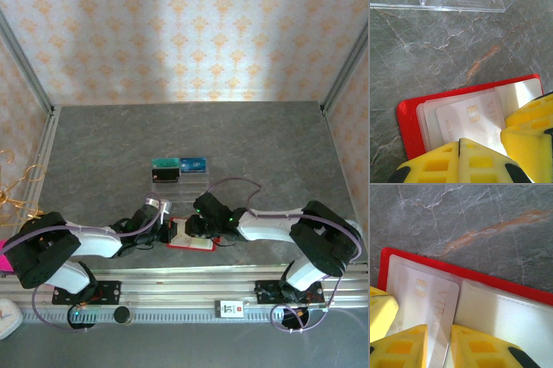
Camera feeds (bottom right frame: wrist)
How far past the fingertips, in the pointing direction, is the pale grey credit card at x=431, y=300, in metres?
about 0.013 metres
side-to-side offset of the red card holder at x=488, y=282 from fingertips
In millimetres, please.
right by 26 millimetres
